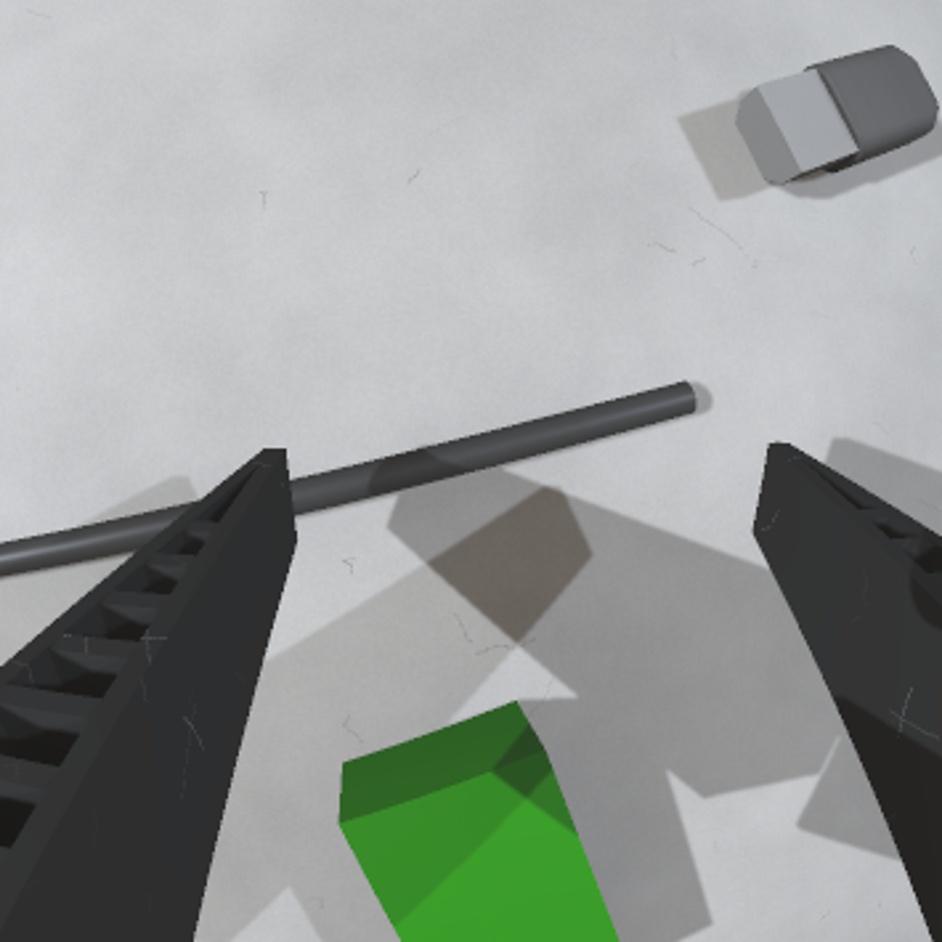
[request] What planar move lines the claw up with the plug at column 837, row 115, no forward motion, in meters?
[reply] right: 0.069 meters, up: 0.061 meters
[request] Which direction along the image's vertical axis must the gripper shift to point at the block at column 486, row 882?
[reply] down
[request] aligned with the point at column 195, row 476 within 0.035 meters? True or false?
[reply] false
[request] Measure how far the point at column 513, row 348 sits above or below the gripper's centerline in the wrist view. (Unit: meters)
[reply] up: 0.012 meters
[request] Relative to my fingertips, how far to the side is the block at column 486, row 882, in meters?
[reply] left: 0.006 meters
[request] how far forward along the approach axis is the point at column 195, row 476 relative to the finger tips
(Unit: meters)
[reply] 0.018 meters
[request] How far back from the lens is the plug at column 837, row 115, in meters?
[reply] 0.132 meters
